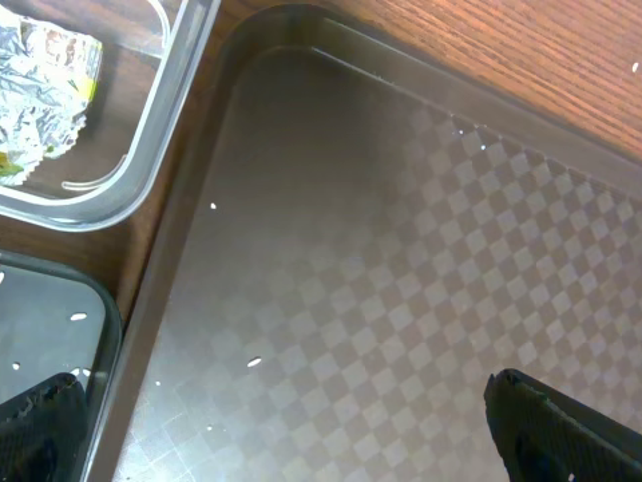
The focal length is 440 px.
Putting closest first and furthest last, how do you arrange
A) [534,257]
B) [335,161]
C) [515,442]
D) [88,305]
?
1. [515,442]
2. [88,305]
3. [335,161]
4. [534,257]

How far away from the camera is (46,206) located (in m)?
0.18

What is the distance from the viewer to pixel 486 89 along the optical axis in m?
0.26

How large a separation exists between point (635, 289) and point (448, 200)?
15.7cm

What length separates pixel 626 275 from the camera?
0.30 meters

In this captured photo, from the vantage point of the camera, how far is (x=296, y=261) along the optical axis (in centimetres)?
21.7

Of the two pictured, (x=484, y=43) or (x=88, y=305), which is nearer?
(x=88, y=305)

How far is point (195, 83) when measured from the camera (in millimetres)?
198

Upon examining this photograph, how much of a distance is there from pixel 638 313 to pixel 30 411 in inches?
13.80

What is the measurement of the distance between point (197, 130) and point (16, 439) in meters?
0.15

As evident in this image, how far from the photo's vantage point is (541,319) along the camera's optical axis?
0.901 feet

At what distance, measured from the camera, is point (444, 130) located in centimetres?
25.1

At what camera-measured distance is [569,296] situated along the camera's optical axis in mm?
283

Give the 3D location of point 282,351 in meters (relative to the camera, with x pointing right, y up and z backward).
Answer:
(-0.019, -0.055, -0.214)

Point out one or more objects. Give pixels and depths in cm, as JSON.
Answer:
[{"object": "crumpled yellow-green wrapper", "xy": [26, 81], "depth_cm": 15.7}]

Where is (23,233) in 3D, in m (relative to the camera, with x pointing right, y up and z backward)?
(-0.128, 0.003, -0.174)

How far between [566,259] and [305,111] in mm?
188

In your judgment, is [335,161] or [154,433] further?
[335,161]
